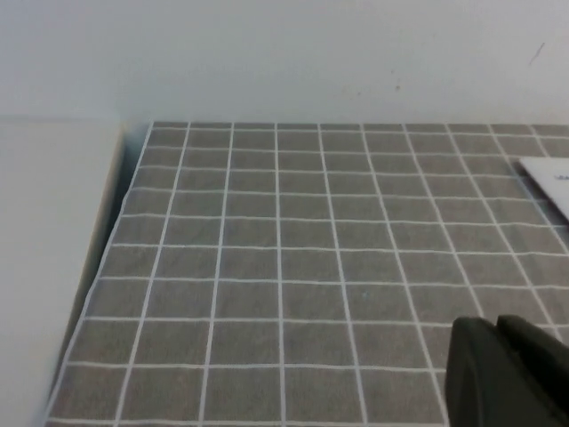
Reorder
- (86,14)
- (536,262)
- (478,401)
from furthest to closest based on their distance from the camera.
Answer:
(86,14)
(536,262)
(478,401)

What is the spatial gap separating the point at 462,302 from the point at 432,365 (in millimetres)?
69

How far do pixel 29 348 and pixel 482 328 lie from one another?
34.2 cm

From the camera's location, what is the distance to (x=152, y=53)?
1.882ft

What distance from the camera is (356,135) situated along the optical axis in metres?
0.611

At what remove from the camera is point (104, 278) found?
0.420m

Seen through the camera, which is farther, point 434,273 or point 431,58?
point 431,58

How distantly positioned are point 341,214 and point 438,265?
0.324 ft

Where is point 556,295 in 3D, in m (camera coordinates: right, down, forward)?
(0.212, 0.058, 0.417)

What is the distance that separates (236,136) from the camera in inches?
23.74

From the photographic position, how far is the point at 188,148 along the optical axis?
0.581 metres

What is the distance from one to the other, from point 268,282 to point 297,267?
29 mm

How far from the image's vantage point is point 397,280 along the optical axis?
426mm

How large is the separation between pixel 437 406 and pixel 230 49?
41.0 cm

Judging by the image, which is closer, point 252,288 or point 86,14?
point 252,288

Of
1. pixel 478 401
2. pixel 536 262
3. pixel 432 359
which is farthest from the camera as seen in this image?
pixel 536 262

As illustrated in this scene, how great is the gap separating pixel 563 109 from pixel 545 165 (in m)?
0.119

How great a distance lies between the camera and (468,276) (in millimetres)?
432

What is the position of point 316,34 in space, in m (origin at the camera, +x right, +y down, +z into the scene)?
(0.038, -0.196, 0.566)

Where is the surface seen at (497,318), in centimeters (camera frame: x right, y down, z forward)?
(15.8, 7.1, 39.4)

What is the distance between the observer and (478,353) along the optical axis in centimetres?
9.3

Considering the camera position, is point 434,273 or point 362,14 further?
point 362,14

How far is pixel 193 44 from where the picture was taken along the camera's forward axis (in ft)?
1.865
